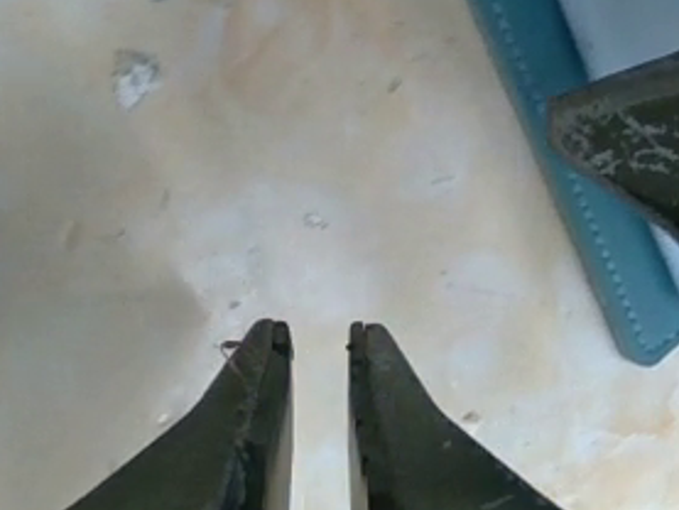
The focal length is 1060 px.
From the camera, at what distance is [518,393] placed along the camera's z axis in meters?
0.206

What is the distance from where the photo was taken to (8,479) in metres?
0.157

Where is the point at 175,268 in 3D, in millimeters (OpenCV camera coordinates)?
(-26, 2, 168)

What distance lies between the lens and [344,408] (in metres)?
0.186

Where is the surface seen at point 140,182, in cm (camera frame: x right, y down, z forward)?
(-3.1, -1.1, 16.4)

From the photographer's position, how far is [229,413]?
11.1 centimetres

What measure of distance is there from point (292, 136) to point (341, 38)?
0.064ft

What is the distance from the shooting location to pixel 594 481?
8.59 inches

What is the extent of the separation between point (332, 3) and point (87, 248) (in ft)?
0.193

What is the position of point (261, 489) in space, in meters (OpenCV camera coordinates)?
(-0.007, 0.021, 0.097)

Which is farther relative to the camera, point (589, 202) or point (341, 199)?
point (589, 202)

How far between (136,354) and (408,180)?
0.058 meters

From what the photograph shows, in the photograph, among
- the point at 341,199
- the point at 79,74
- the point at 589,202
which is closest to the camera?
the point at 79,74

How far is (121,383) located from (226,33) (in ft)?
0.190

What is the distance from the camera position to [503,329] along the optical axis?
20.3 centimetres

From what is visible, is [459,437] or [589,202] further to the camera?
[589,202]

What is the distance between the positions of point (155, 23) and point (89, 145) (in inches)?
0.87

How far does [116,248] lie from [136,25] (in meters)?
0.035

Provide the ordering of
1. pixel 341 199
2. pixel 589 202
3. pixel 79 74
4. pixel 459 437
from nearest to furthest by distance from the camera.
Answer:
1. pixel 459 437
2. pixel 79 74
3. pixel 341 199
4. pixel 589 202

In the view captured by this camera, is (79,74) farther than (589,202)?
No

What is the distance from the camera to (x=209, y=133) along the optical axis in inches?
6.66

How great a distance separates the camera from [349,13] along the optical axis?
18.0 cm

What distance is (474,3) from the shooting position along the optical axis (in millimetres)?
192
